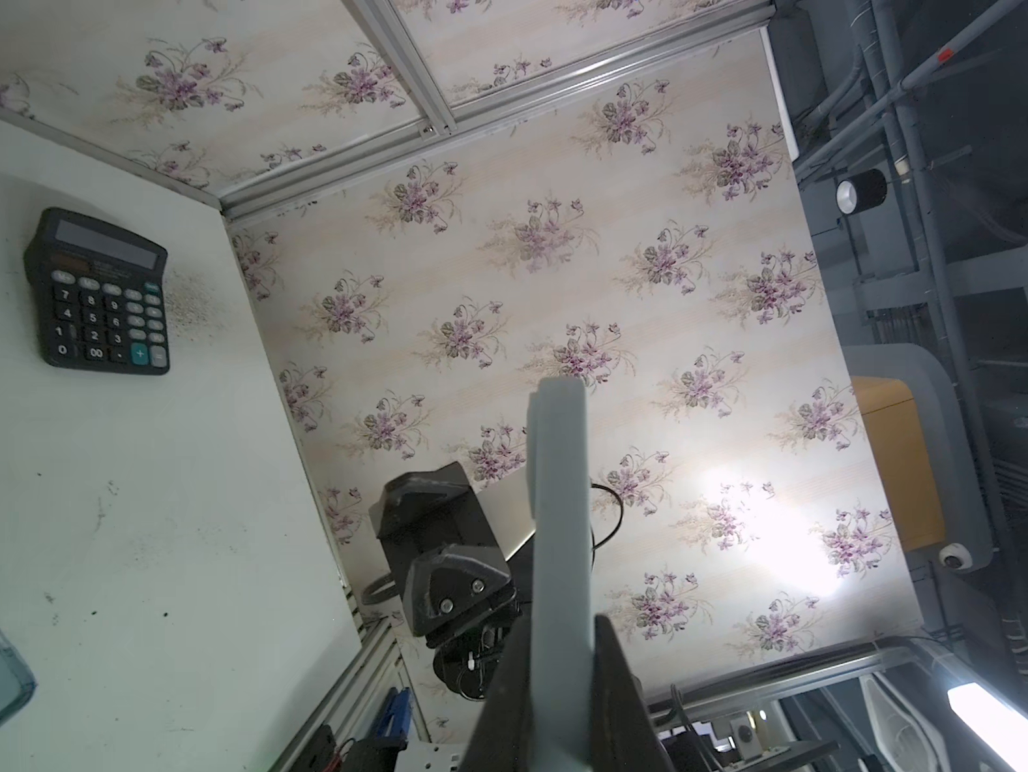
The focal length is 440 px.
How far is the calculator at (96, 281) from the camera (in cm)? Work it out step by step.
Physical span ≈ 14.8 cm
Endpoints: (96, 218), (96, 370)
Span in pixels = 370 - 218 = 152 px
Depth = focal length × physical span / span in pixels = 440 × 14.8 / 152 = 42.8 cm
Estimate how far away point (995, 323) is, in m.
2.119
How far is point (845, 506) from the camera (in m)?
0.793
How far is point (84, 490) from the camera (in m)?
0.413
